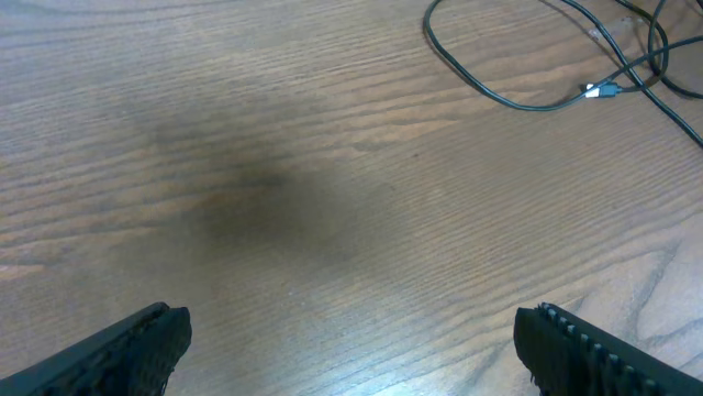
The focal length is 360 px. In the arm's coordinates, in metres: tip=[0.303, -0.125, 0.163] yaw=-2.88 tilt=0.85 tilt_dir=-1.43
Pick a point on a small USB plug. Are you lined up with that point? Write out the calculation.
Small USB plug: at (609, 89)
Where the gripper would land if lowered straight down: (318, 336)
Error right in the picture ≈ 0.287 m
Error up in the picture ≈ 0.241 m
Picture right, in the arm's axes = (cos(yaw), sin(yaw)) = (cos(-2.88), sin(-2.88)) = (-0.966, -0.259)
Picture up, in the arm's axes = (-sin(yaw), cos(yaw)) = (0.259, -0.966)
Move = error right * picture right + error up * picture up = 0.287 * (-0.966, -0.259) + 0.241 * (0.259, -0.966) = (-0.215, -0.307) m
Goal = tip + move = (0.303, -0.125) + (-0.215, -0.307) = (0.088, -0.432) m
Distance to move = sqrt((-0.215)^2 + (-0.307)^2) = 0.375 m
Lined up (within 0.02 m)? 0.375 >= 0.02, so no
